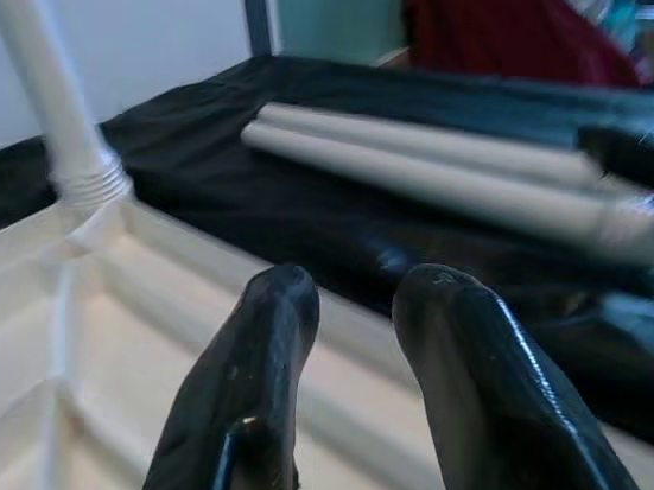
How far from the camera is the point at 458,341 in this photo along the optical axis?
7.1 centimetres

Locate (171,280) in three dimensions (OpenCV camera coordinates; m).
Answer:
(-0.095, 0.022, 0.295)

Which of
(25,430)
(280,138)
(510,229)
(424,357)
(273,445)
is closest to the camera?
(273,445)

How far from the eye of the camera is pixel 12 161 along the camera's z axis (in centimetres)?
45.0

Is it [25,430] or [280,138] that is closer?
[25,430]

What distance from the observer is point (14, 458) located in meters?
0.210

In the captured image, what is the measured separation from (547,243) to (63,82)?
33.5 centimetres

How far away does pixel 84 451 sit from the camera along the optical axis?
0.212 metres

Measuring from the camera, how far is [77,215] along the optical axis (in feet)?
1.082

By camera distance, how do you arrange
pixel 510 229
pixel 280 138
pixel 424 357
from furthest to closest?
pixel 280 138, pixel 510 229, pixel 424 357

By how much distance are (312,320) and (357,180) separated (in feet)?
1.085

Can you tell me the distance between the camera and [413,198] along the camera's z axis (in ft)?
1.254

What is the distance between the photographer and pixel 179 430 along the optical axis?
0.060m

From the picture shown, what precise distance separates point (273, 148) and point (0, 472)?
1.098ft

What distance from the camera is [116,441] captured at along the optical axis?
21.3 cm

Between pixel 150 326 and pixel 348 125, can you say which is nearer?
pixel 150 326

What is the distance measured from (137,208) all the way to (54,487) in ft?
0.605

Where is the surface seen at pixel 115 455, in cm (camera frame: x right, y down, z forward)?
(-9.3, 9.3, 21.0)

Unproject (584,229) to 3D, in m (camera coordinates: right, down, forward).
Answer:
(0.158, -0.009, 0.300)

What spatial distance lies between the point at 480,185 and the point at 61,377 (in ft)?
0.939

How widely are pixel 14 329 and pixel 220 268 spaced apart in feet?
0.388

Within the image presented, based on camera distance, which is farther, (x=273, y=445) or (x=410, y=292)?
(x=410, y=292)

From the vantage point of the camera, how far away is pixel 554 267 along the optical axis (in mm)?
304
